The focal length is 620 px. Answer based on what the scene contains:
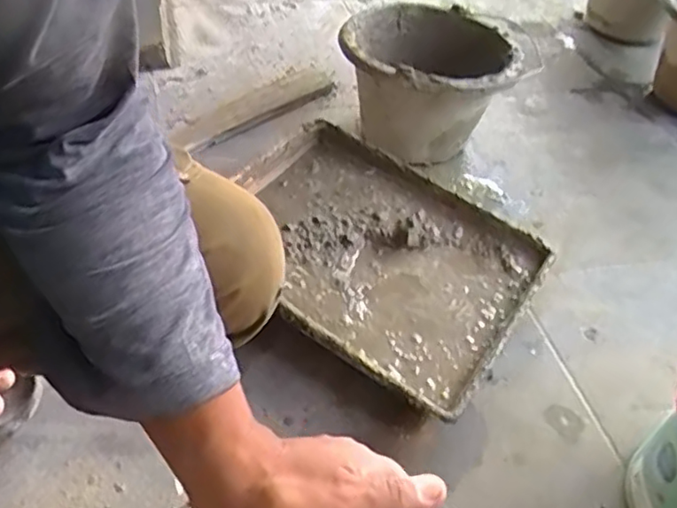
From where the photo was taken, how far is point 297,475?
0.33 metres

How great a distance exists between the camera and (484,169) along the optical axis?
92.3 cm

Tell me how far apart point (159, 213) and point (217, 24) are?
36.83 inches

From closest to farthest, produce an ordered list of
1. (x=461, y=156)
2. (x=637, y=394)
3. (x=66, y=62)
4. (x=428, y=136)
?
(x=66, y=62), (x=637, y=394), (x=428, y=136), (x=461, y=156)

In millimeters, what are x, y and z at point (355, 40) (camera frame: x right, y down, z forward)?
(24, -294, 853)

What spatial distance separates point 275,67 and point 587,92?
1.875ft

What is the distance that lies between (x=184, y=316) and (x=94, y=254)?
2.26 inches

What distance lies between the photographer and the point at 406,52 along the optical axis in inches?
39.82

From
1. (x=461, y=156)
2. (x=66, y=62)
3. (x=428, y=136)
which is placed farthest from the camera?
(x=461, y=156)

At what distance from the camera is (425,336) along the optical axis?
658 millimetres

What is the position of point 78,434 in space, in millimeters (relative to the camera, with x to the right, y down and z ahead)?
(-249, 173, 589)

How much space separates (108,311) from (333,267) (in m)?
0.40

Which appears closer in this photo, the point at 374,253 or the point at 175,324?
the point at 175,324

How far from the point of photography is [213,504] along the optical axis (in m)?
0.33

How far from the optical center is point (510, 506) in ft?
1.86

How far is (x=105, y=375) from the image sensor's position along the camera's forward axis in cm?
33.6

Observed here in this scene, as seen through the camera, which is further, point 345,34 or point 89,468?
point 345,34

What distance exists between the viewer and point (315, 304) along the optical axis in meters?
0.66

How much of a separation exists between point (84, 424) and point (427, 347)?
34.7 centimetres

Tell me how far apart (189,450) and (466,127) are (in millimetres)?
650

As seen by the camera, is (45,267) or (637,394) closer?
(45,267)

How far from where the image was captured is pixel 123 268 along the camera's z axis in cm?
32.5

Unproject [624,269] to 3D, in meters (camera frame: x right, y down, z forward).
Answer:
(0.356, 0.020, 0.788)
